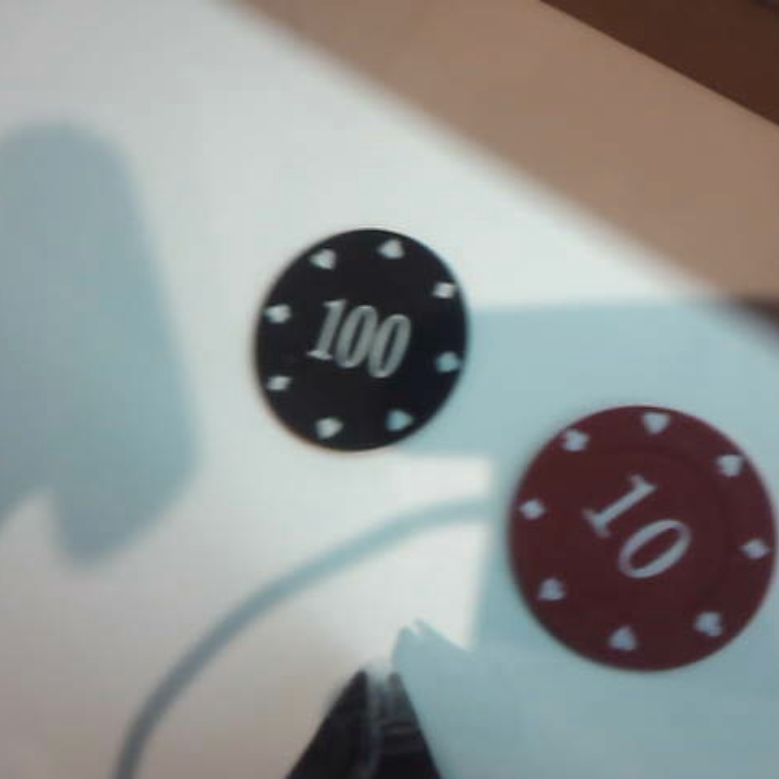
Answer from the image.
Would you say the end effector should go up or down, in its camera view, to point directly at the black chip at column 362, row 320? up
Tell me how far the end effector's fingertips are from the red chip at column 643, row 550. 4.3 cm
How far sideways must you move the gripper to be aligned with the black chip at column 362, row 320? 0.6 cm left
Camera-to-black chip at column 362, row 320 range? 12.6 cm
